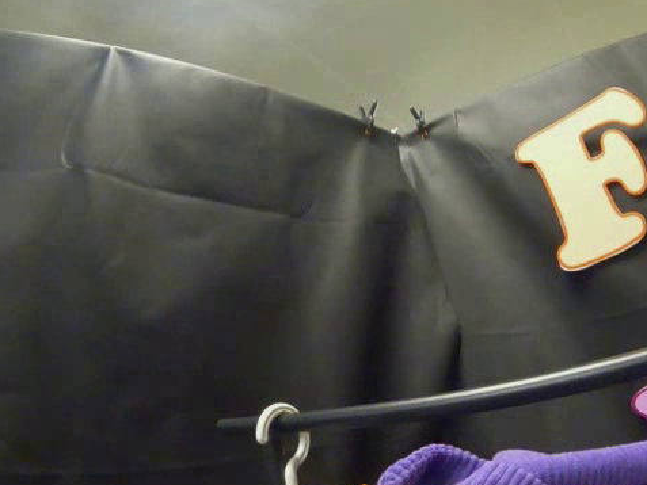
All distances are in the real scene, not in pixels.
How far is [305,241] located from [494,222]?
1.232 feet

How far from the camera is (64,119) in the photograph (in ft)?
1.564

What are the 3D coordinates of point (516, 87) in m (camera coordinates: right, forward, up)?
(0.408, 0.835, 0.403)

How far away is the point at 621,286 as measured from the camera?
55.1 cm

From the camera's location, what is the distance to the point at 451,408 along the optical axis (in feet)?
0.746

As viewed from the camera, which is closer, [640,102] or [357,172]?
[640,102]

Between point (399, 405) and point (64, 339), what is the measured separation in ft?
1.068

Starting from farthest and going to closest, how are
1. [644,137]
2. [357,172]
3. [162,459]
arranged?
1. [357,172]
2. [644,137]
3. [162,459]

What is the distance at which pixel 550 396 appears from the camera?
0.199 metres

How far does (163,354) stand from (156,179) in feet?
0.831

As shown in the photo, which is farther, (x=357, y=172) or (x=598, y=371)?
(x=357, y=172)

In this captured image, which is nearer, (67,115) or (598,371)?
(598,371)

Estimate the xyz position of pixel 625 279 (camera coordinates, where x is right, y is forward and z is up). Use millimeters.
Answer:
(464, 549, -55)

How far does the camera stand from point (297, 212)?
26.39 inches

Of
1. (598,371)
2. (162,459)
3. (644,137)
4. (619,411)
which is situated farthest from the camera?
(644,137)

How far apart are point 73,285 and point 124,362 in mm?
104

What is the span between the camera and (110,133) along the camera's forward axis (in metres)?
0.516

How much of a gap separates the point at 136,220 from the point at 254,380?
255 millimetres

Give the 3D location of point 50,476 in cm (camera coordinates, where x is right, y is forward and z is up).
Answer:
(-26.3, 28.3, -22.7)

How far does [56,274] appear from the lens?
38.7 centimetres

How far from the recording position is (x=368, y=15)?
162.6cm

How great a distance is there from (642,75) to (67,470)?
106.2cm

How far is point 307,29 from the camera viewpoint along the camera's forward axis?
5.733ft
